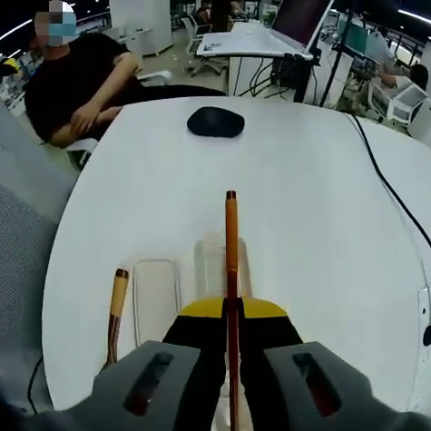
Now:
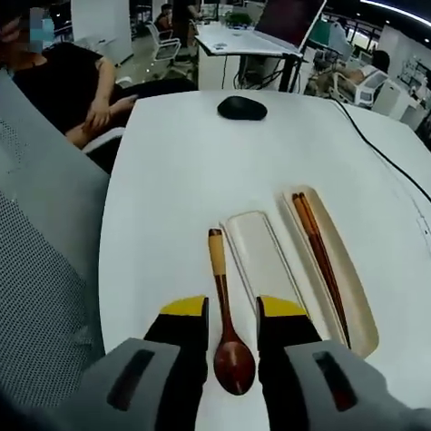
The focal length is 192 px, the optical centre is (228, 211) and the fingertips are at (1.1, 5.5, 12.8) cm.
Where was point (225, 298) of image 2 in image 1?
[114, 339]
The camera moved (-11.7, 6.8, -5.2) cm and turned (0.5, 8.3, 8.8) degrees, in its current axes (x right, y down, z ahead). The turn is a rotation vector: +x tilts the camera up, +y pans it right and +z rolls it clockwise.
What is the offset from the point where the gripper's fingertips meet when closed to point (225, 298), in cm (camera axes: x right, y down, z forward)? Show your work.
In image 1: (114, 339)
Lens distortion: too large to triangulate
Depth by eye ≈ 18.1 cm
Right of the camera ≈ -0.3 cm
Down from the camera ≈ 8.8 cm
From the fingertips = (right, down, depth) - fingertips = (-0.3, 8.8, 18.1) - (1.1, 5.5, 12.8) = (-1.4, 3.3, 5.3) cm
Between the fingers? no
